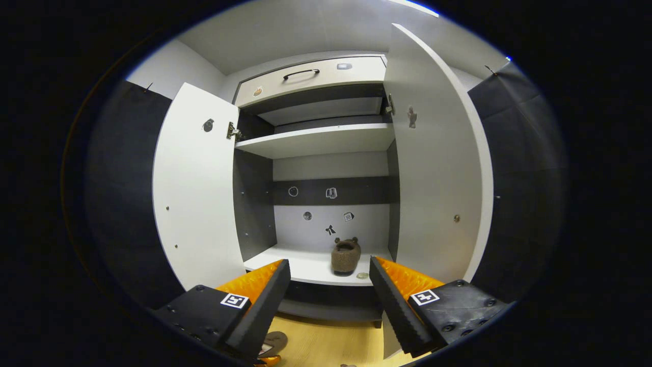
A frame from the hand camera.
So how far away from us is the cabinet at pixel x=316, y=140 in this picture?
0.475 m.

Are the camera and the spot at x=262, y=286 separated by more than 0.2 m? Return a boolean.
False

camera to the spot at x=407, y=229 distance pls
0.288 m.

